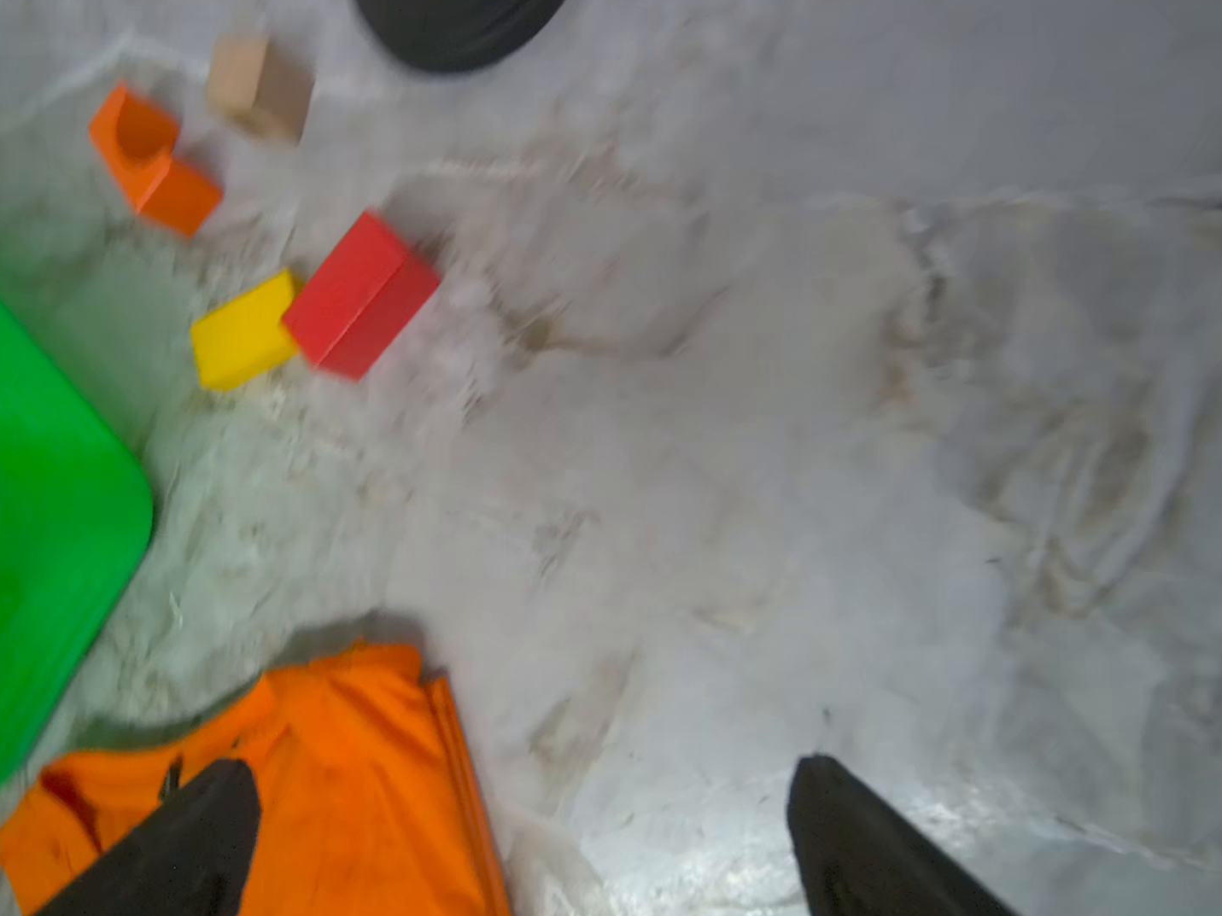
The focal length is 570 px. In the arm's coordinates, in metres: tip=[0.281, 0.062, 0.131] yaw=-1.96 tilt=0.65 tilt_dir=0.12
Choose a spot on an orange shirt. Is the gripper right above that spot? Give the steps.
Orange shirt: pixel (376, 883)
Spot straight below the gripper: (646, 644)
Gap right in the picture ~ -0.099 m
Gap up in the picture ~ -0.087 m
Picture right, in the arm's axes = (cos(yaw), sin(yaw)) = (cos(-1.96), sin(-1.96)) = (-0.379, -0.925)
Picture up, in the arm's axes = (-sin(yaw), cos(yaw)) = (0.925, -0.379)
Move = gap right * picture right + gap up * picture up = -0.099 * (-0.379, -0.925) + (-0.087) * (0.925, -0.379) = (-0.043, 0.125) m
Target = tip + move = (0.281, 0.062) + (-0.043, 0.125) = (0.238, 0.187) m
Length of the move = sqrt((-0.043)**2 + 0.125**2) = 0.132 m
Lined up (within 0.02 m)? 0.132 >= 0.02, so no
